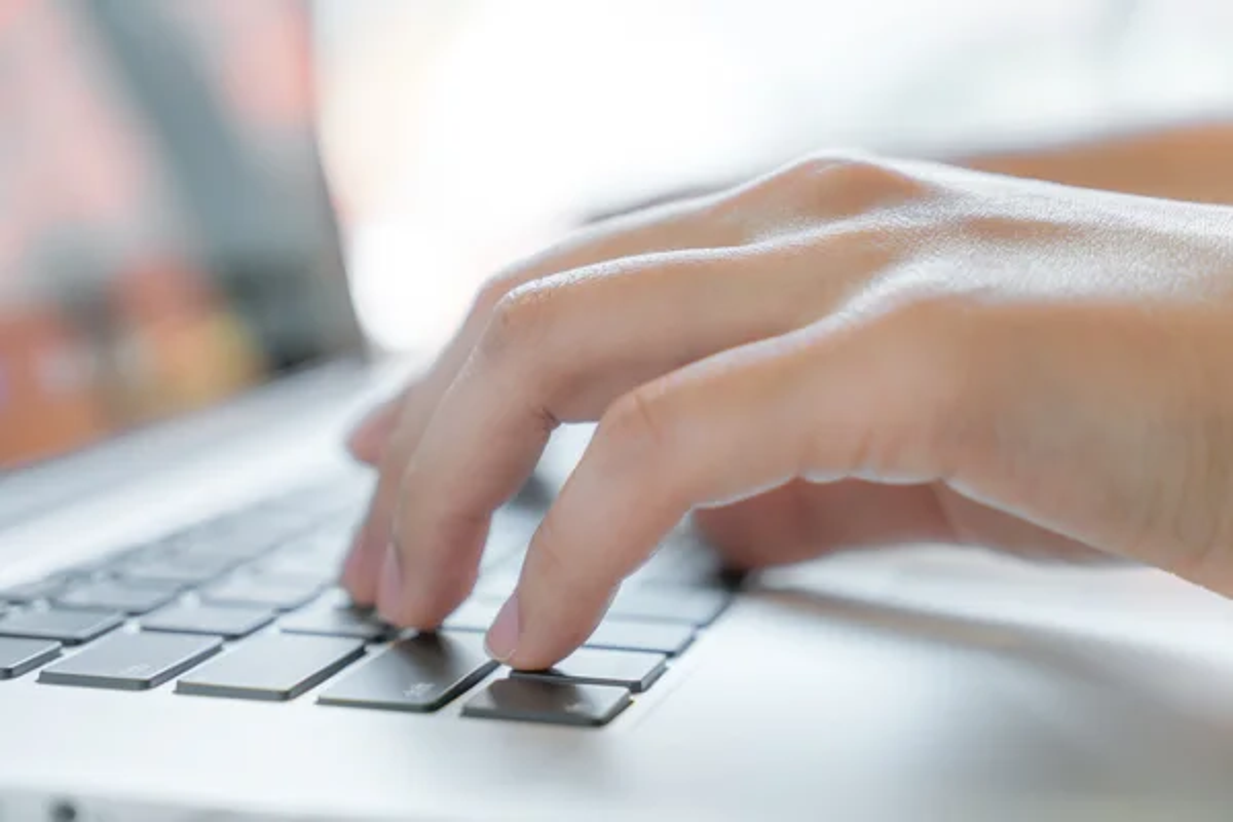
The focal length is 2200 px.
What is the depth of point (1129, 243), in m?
0.211
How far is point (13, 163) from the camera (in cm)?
29.8
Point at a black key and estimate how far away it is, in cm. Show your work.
Pixel: (272, 666)
Edges: (175, 689), (362, 650)
Apparent size = sqrt((362 - 175)^2 + (689 - 650)^2) = 191 px
True size: about 1.8 cm
Distance from the camera = focal length * true size / apparent size = 2200 * 1.8 / 191 = 20.7 cm
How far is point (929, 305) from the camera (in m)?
0.199
